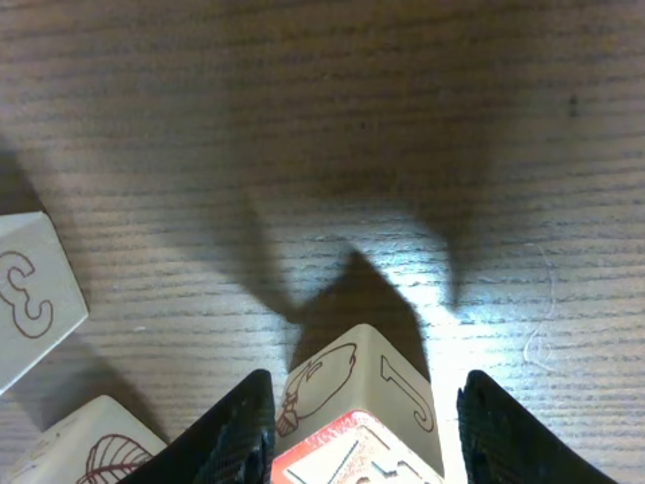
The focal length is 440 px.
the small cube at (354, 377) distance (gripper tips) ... 0.005 m.
